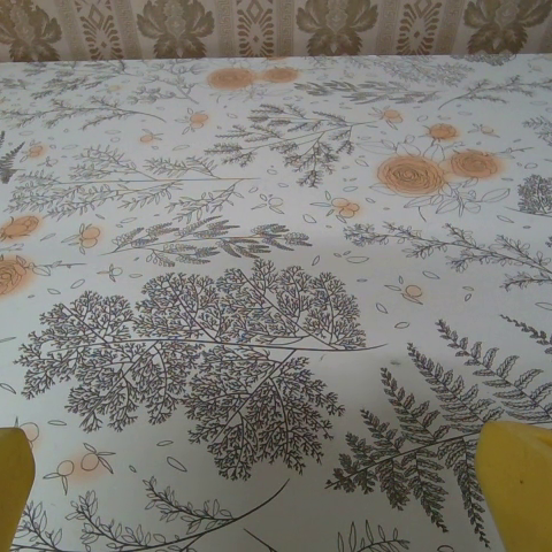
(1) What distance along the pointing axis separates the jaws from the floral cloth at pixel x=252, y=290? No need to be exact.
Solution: Roughly 127 millimetres
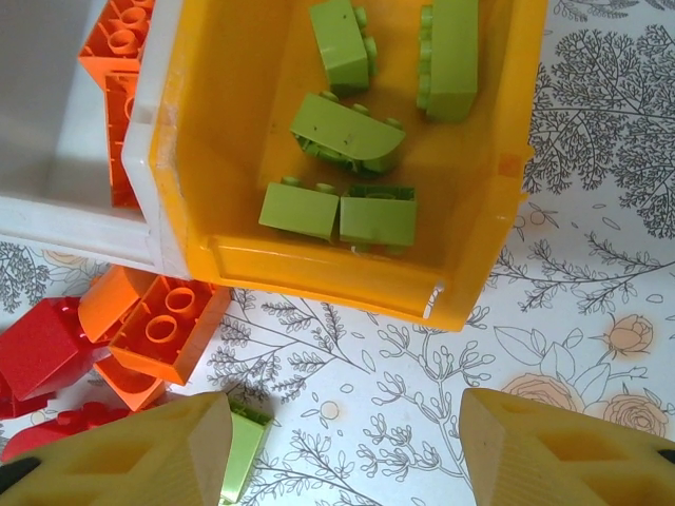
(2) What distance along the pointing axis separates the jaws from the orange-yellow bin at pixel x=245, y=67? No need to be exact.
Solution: Roughly 123 millimetres
